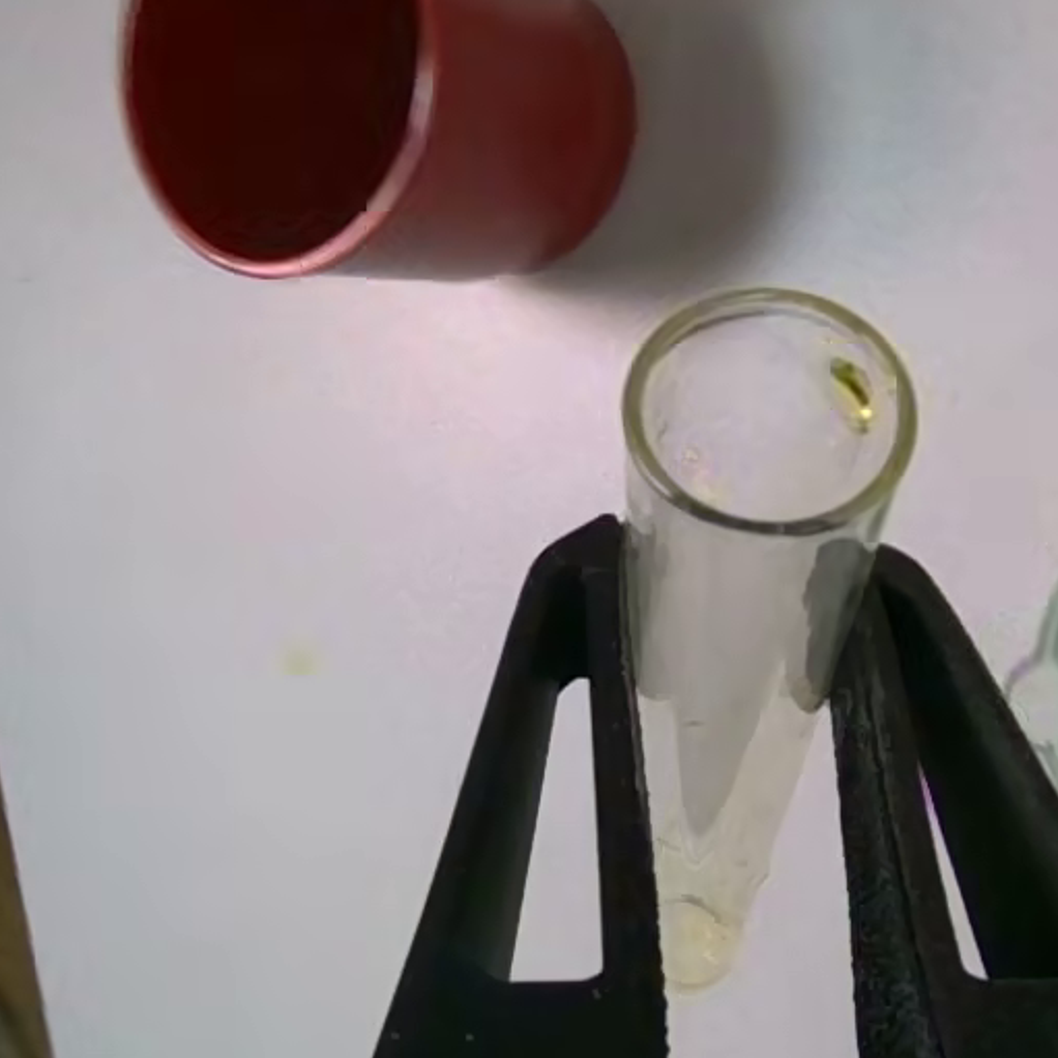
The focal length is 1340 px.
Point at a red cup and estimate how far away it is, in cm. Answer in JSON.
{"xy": [377, 73], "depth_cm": 32.6}
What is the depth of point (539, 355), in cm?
34.5
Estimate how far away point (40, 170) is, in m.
0.422
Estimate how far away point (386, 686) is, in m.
0.387
